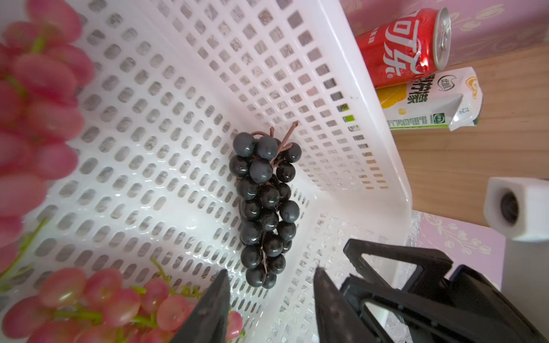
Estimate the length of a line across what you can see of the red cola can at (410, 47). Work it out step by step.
Physical size ≈ 6.2 cm
Edge pixels: (399, 18), (421, 77)
Size in the image = √((421 − 399)² + (77 − 18)²) = 63 px
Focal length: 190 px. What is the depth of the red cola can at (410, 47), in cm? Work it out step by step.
Distance = focal length × physical size ÷ size in the image = 190 × 6.2 ÷ 63 = 18.7 cm
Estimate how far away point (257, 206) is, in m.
0.17
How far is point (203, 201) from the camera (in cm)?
16.9
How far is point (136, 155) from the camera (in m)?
0.14
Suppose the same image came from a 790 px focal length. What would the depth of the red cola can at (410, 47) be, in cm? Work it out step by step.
Distance = focal length × physical size ÷ size in the image = 790 × 6.2 ÷ 63 = 77.7 cm
